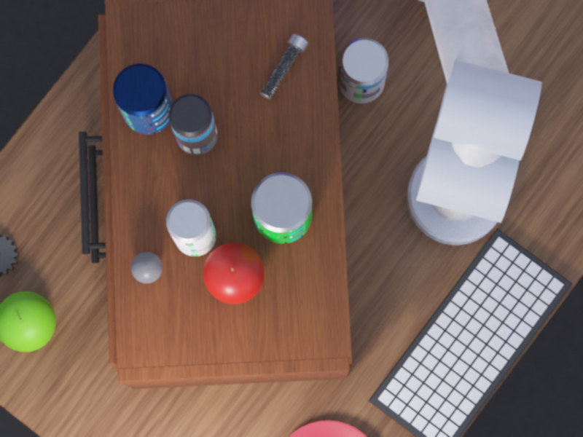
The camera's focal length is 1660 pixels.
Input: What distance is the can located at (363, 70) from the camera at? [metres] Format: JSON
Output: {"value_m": 2.25}
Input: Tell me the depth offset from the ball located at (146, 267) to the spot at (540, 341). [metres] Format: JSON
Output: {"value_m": 1.04}
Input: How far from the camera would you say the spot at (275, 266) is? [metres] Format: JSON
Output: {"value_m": 2.13}
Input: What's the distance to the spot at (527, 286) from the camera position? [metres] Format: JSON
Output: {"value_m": 2.31}
